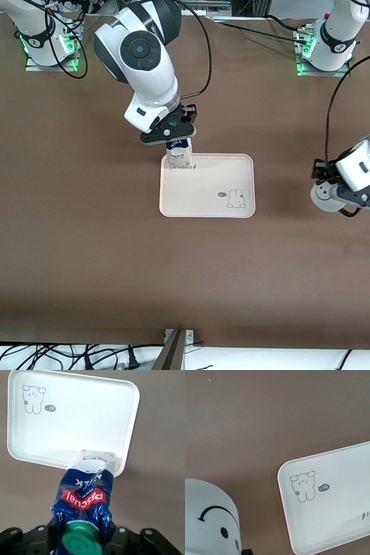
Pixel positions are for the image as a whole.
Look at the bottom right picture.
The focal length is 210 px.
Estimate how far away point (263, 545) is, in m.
0.45
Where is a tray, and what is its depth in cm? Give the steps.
Location: (340, 497)
Endpoints: (334, 450), (356, 539)
Span in the image = sqrt((356 - 334)^2 + (539 - 450)^2) = 92 px
Physical span ≈ 22.0 cm
Distance = focal length * physical span / span in the image = 210 * 22.0 / 92 = 50.2 cm
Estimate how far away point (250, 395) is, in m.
0.41
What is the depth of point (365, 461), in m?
0.48
